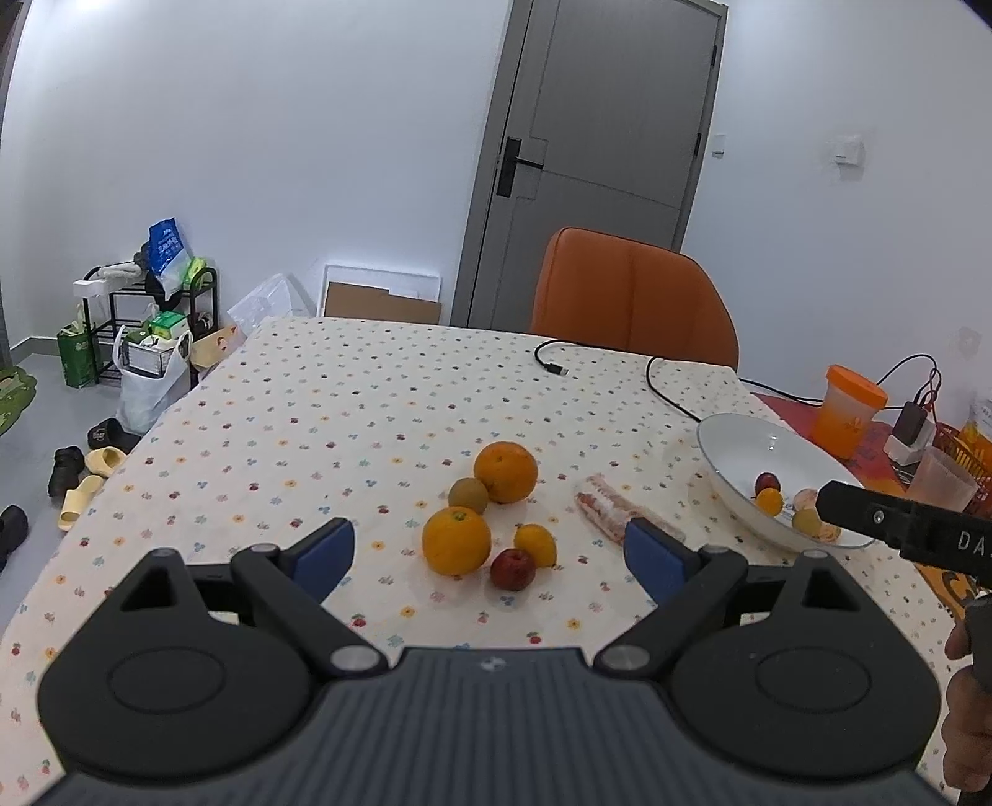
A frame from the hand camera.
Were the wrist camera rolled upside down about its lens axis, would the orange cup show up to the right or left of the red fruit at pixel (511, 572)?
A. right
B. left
B
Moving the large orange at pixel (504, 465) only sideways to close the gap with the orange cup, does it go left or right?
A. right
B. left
A
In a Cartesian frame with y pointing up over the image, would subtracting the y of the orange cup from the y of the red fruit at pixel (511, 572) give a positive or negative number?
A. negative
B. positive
A
